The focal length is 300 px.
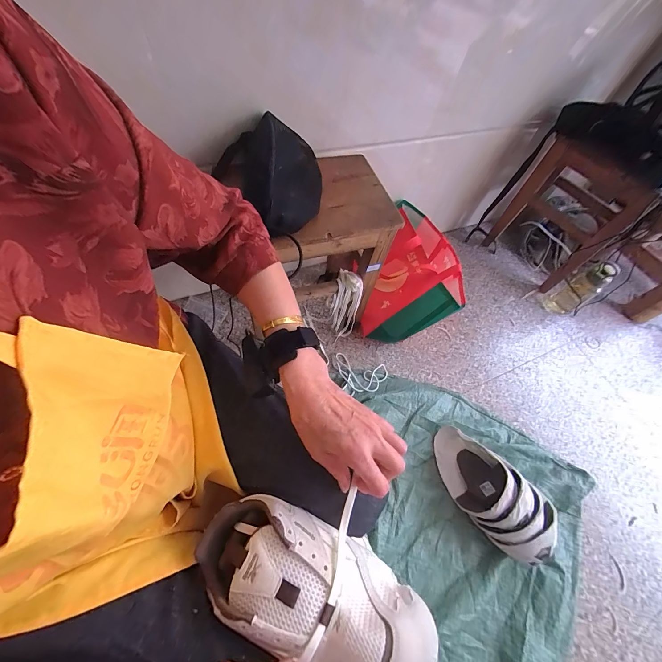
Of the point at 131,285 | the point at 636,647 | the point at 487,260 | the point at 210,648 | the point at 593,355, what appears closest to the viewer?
the point at 131,285

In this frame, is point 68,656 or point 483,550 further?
point 483,550

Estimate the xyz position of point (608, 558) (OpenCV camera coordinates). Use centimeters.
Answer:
(63.8, 52.2, 68.4)

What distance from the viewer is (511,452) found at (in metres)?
0.773

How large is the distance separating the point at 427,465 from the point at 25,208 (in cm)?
83.7

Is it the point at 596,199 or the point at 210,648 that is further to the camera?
the point at 596,199

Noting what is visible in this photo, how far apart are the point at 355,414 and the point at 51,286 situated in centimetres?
25.8

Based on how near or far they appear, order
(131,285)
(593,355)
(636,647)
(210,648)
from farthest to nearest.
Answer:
(593,355)
(636,647)
(210,648)
(131,285)

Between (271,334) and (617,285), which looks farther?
(617,285)

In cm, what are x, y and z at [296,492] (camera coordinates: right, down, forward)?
(-3.7, 17.5, 32.3)

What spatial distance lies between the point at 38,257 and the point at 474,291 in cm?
114.6

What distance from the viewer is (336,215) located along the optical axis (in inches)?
22.54

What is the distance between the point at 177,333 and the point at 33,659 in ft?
0.950

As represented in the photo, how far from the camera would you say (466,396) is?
86.4 cm

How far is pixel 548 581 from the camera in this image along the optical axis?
2.081 feet

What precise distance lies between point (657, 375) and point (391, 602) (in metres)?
1.146

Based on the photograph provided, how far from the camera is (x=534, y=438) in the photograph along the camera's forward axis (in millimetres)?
820

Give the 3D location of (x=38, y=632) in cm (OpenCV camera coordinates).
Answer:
(-24.1, 24.7, 24.4)

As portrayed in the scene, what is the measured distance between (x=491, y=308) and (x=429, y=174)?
0.514 m

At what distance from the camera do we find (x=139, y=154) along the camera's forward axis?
8.59 inches

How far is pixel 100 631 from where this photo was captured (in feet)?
0.832

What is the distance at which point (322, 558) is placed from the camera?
290 millimetres

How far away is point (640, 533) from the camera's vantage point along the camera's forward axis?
0.715m
